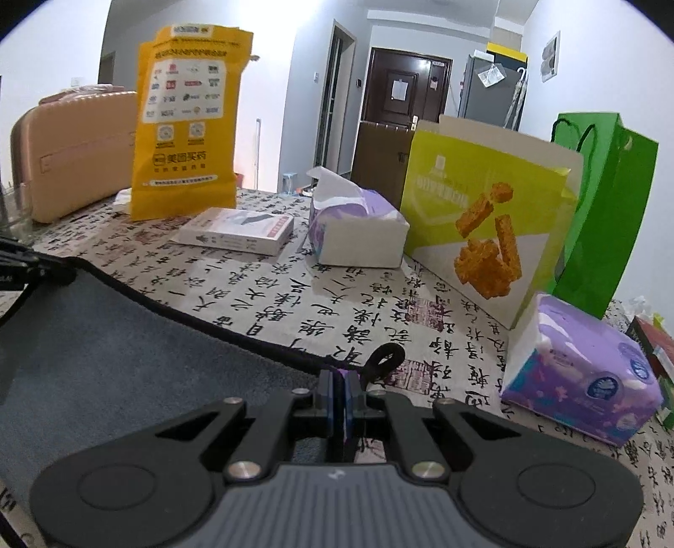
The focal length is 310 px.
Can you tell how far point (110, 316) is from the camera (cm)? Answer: 22.7 cm
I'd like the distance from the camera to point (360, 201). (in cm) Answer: 34.5 cm
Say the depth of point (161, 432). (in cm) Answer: 6.4 cm
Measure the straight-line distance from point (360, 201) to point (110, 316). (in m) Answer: 0.288 m
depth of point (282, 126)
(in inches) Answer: 95.6 in
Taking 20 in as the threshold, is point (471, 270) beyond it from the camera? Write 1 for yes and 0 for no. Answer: 0
